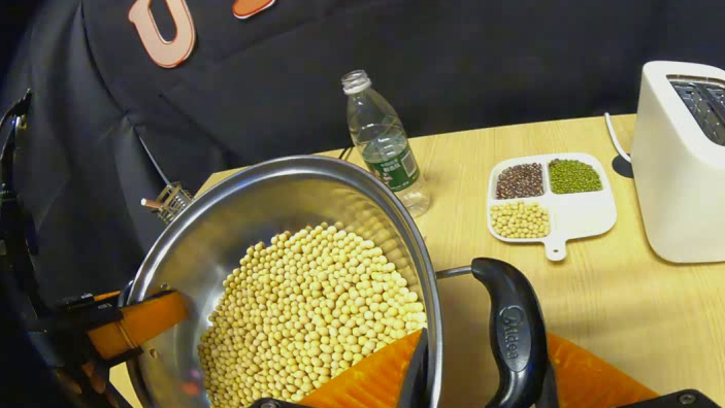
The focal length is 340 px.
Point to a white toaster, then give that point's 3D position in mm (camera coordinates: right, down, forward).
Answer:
(711, 164), at (262, -40, 157)

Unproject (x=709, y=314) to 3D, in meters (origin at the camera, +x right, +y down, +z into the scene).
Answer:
(0.334, 0.132, 0.187)

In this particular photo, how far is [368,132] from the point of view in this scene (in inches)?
15.90

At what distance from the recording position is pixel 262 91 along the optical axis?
0.769 meters

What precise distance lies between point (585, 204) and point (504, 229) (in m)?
0.114

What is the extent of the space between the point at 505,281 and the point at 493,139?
51.0cm

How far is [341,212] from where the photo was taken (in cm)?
23.7

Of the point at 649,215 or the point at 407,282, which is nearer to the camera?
the point at 407,282

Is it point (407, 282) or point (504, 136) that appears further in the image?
point (504, 136)

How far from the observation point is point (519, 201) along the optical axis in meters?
0.410

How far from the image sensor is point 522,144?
52.9 centimetres

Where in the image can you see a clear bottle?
[382, 139]

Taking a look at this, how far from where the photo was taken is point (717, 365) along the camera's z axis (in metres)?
0.145

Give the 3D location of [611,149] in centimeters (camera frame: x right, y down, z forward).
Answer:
(38.9, -10.6, 43.1)

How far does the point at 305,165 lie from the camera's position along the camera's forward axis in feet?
0.770

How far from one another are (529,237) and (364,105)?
0.266 meters

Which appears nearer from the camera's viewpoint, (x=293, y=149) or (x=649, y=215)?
(x=649, y=215)

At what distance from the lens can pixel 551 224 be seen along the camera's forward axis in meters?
0.363

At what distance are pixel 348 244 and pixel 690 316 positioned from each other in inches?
13.48
